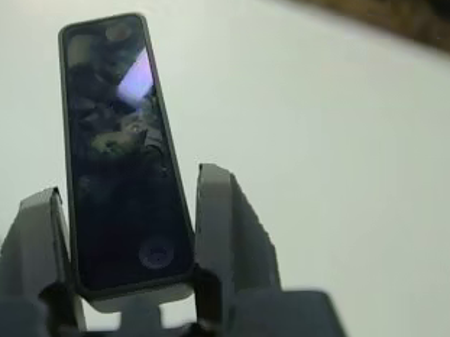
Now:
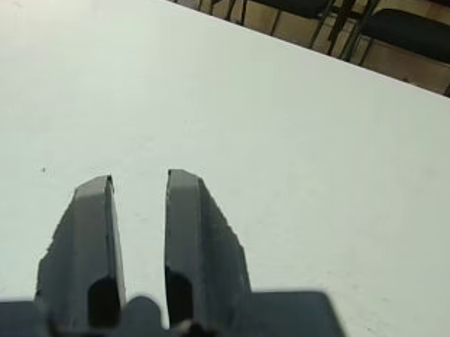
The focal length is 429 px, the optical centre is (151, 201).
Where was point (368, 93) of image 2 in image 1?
[429, 79]
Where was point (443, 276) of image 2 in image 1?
out of view
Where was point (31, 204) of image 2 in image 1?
hidden
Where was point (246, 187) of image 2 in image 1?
[293, 172]
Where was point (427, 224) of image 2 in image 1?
out of view
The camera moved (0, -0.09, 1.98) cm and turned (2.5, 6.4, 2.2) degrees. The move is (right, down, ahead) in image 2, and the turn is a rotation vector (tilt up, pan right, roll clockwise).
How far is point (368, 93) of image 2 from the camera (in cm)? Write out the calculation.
Same point in image 1: (429, 79)
Lens distortion: small
Without the rotation = (429, 79) rotated by (-2.5, -6.4, -2.2) degrees = (359, 97)
Disparity in x = 359 - 368 = -9 px, too small to triangulate
Depth ≈ 49.8 cm
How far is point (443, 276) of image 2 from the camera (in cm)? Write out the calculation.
Same point in image 1: out of view, so can't triangulate
Depth ≈ 28.3 cm
